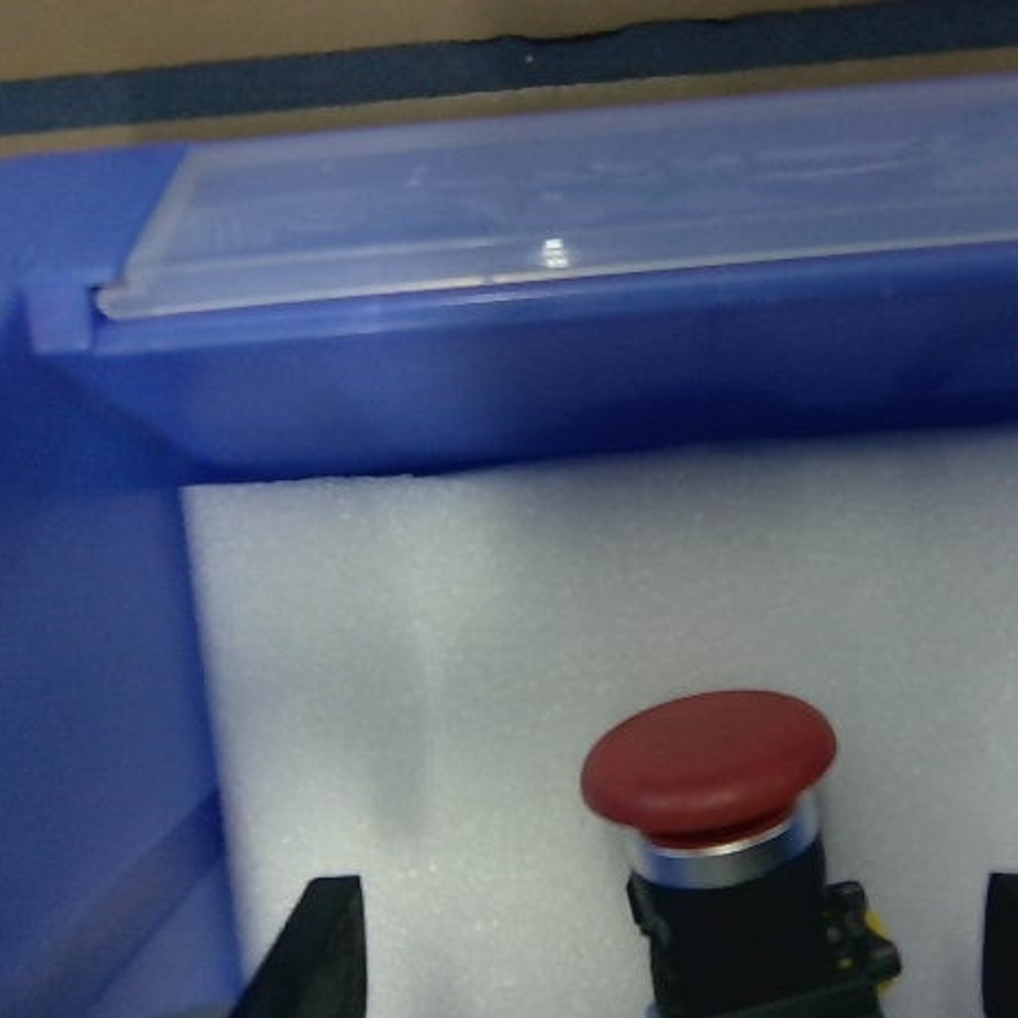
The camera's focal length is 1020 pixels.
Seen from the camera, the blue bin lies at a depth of 13.0 centimeters.
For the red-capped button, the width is 3.7 centimeters.
